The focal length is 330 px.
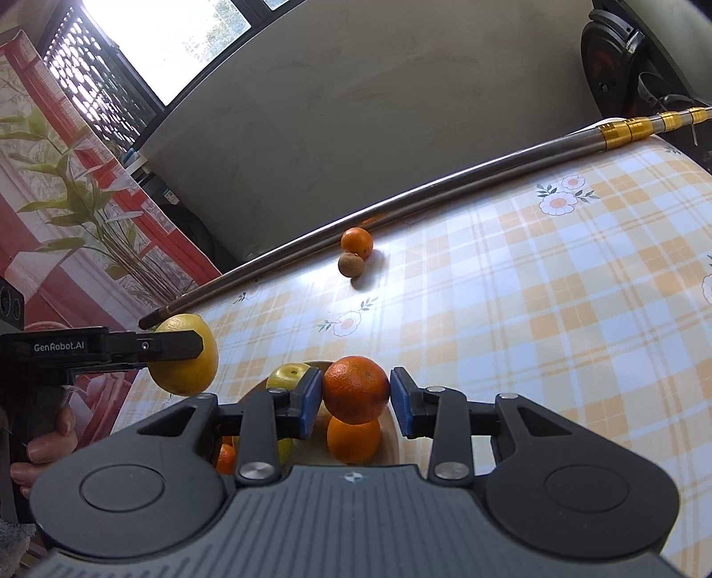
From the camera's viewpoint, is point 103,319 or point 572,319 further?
point 103,319

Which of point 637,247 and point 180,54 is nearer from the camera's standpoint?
point 637,247

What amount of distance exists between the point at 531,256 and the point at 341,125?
1218 millimetres

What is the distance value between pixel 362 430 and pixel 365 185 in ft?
4.515

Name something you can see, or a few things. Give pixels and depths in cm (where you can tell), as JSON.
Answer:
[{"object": "yellow-green apple", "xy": [289, 376]}, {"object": "orange", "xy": [355, 389], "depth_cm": 12.4}, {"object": "bowl", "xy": [392, 440], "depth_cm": 18.4}]

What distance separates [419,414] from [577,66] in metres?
1.472

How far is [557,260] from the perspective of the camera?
228 mm

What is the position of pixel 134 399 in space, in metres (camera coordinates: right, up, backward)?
(-0.401, -0.195, -0.490)

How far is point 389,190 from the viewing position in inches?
56.84

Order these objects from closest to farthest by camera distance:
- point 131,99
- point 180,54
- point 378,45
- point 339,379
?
1. point 339,379
2. point 378,45
3. point 180,54
4. point 131,99

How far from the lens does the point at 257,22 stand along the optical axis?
1.045 meters

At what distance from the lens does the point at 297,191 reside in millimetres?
1510

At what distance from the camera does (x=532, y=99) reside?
100.8cm

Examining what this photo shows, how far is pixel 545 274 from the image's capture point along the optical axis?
227mm

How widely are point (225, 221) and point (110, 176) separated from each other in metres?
0.880

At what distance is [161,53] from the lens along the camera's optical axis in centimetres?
114.6

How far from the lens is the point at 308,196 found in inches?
59.90

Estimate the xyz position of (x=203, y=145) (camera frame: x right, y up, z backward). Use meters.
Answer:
(-0.724, 0.713, -1.372)
